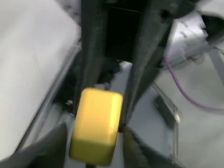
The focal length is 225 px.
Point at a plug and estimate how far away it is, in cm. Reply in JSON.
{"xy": [95, 126], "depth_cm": 13.5}
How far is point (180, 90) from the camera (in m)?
1.009
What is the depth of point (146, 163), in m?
0.086
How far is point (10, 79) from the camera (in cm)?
45.3
